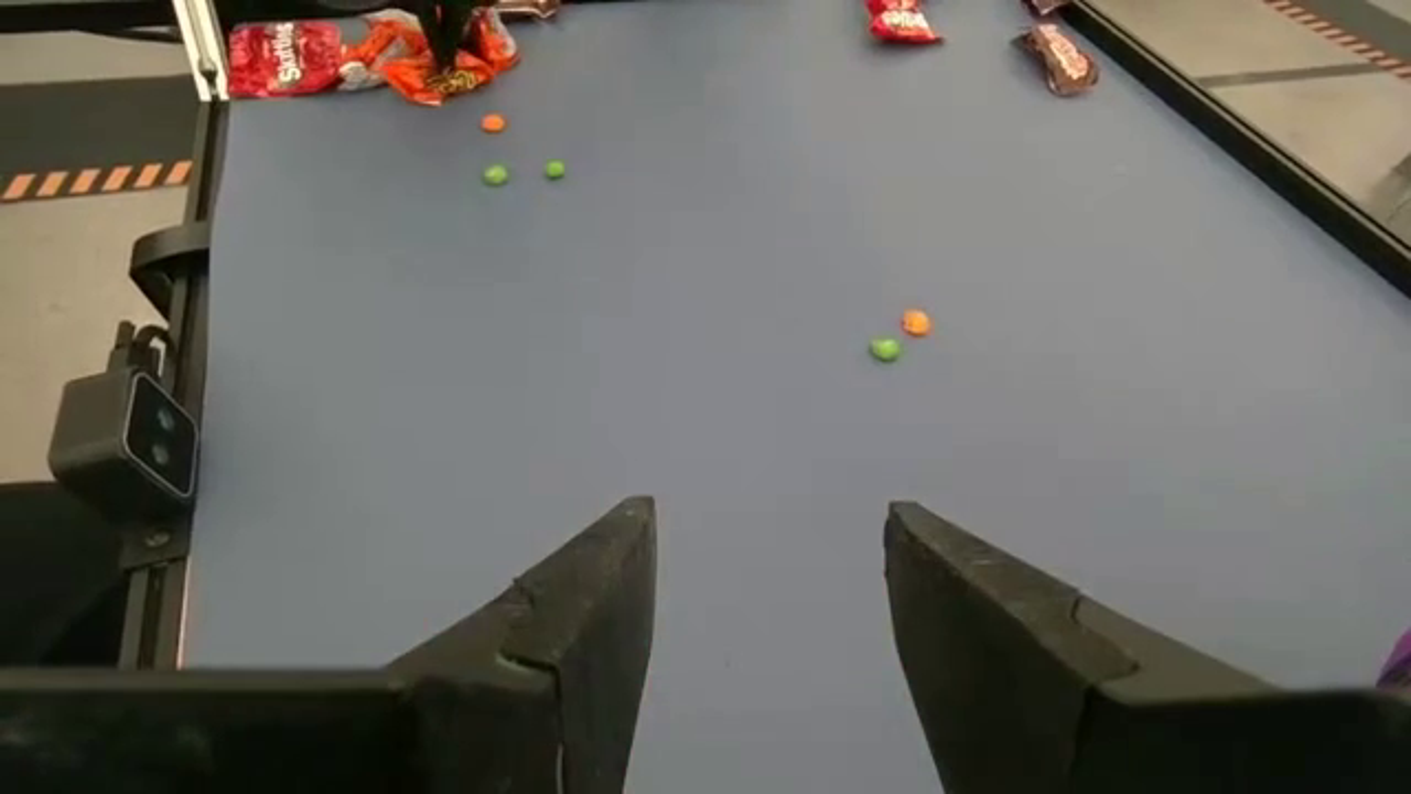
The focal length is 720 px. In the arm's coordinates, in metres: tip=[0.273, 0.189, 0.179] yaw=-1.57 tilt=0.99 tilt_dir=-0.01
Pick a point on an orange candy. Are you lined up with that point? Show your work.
Orange candy: at (913, 318)
Going straight down, the gripper lands at: (728, 758)
Gap right in the image ~ 0.109 m
Gap up in the image ~ 0.233 m
Image right, in the arm's axes = (cos(yaw), sin(yaw)) = (cos(-1.57), sin(-1.57)) = (0.001, -1.000)
Image up, in the arm's axes = (-sin(yaw), cos(yaw)) = (1.000, 0.001)
Move = gap right * image right + gap up * image up = 0.109 * (0.001, -1.000) + 0.233 * (1.000, 0.001) = (0.233, -0.109) m
Goal = tip + move = (0.273, 0.189) + (0.233, -0.109) = (0.506, 0.080) m
Length of the move = sqrt(0.233**2 + (-0.109)**2) = 0.257 m
Lined up (within 0.02 m)? 0.257 >= 0.02, so no
